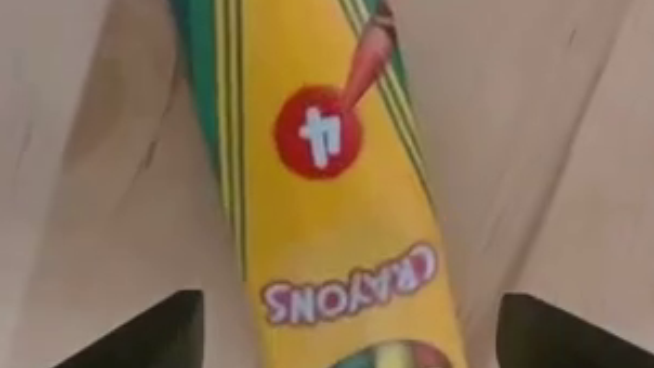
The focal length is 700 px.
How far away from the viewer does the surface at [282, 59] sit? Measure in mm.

109

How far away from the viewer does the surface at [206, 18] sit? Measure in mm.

108

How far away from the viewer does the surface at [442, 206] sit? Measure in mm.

138

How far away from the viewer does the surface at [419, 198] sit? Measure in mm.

120

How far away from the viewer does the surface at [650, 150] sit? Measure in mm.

144

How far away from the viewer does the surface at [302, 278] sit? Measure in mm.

117

